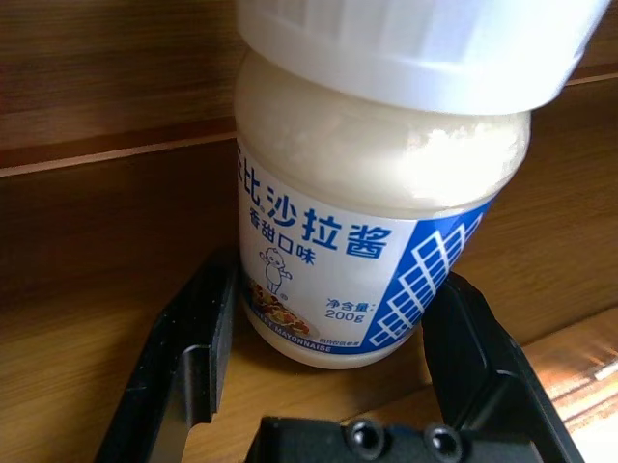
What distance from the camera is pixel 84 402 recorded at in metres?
0.095

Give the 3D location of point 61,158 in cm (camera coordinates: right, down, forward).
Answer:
(-10.0, -3.0, 15.2)

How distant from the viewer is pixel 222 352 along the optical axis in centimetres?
8.0

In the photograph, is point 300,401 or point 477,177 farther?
point 300,401

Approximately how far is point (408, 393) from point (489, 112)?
7.9cm

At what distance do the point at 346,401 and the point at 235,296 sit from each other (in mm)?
42

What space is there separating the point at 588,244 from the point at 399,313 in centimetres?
10.9

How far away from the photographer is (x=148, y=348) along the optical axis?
2.71 inches

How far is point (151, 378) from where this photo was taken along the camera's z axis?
0.212 ft

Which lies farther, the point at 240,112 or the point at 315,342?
the point at 315,342

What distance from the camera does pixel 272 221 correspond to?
7.0 centimetres

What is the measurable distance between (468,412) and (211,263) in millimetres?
66

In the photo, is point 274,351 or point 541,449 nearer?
point 541,449

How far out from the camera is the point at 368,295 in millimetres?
76

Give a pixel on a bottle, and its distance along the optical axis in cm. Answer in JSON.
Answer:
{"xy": [373, 231], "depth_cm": 6.4}

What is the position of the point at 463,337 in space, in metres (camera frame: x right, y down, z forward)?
(0.033, 0.023, 0.082)

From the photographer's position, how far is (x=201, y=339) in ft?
0.235

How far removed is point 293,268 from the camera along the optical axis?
2.93 inches
